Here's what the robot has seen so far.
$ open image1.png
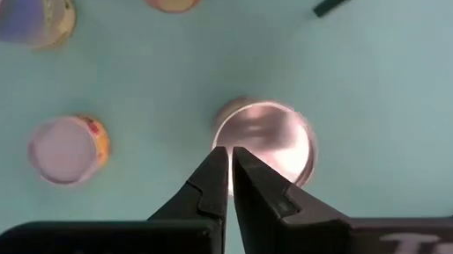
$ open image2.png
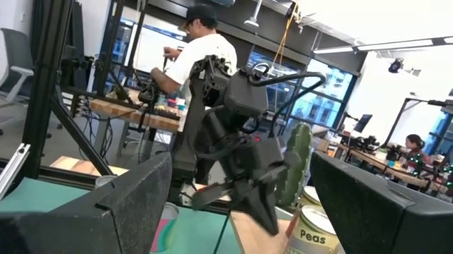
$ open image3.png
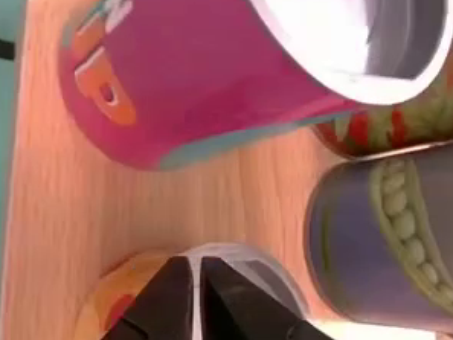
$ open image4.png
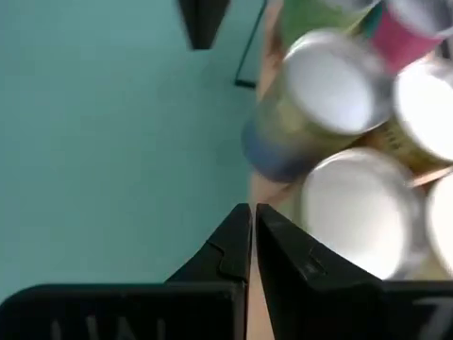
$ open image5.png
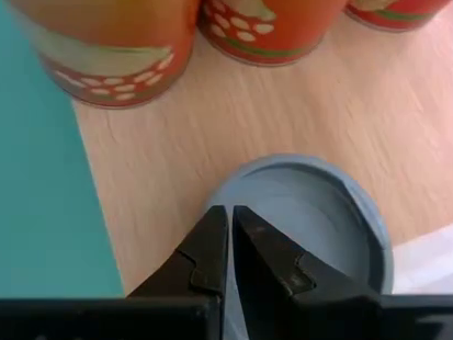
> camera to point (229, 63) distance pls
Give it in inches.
6.3in
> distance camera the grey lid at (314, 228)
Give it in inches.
5.5in
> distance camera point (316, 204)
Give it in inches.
5.5in
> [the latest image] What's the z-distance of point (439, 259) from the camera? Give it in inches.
6.2in
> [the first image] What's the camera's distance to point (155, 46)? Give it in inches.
10.5in
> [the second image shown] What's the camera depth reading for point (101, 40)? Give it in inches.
137.1in
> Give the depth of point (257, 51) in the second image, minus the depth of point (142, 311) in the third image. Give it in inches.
155.4in
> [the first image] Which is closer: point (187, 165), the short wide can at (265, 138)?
The short wide can at (265, 138)
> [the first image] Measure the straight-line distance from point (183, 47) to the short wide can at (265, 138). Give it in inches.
5.3in
